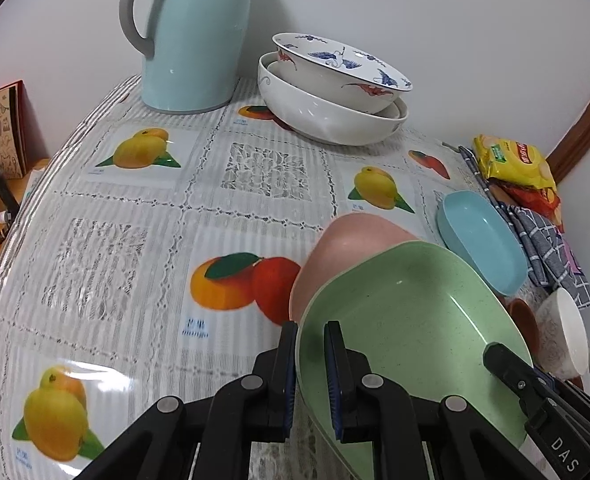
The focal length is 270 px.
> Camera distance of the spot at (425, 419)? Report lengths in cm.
around 6 cm
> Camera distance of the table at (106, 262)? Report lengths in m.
around 0.16 m
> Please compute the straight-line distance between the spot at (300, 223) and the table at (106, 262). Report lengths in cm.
around 16 cm
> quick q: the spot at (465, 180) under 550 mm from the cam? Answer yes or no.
yes
